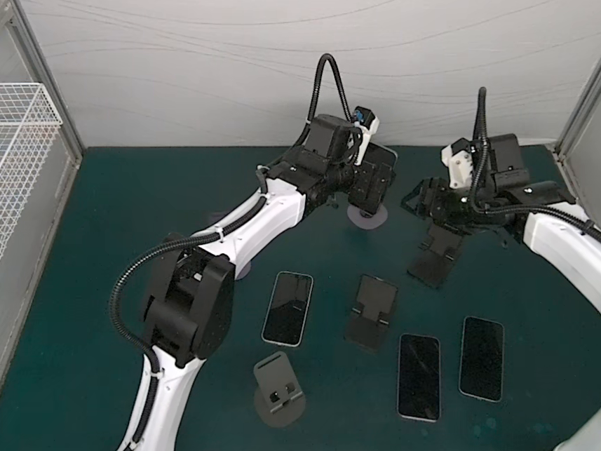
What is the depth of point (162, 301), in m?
0.59
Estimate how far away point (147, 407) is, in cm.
60.4
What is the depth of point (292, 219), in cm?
70.5
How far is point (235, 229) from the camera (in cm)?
61.2
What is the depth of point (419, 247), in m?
1.01
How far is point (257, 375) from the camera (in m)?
0.79
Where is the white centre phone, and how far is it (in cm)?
(273, 328), 93.4 cm
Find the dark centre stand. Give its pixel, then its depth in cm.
(370, 316), 91.5 cm
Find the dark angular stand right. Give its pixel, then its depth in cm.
(433, 265), 102.0 cm
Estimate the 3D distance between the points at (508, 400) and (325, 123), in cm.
55.7
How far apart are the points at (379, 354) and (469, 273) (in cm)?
25.8
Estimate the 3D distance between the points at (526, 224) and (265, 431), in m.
0.52
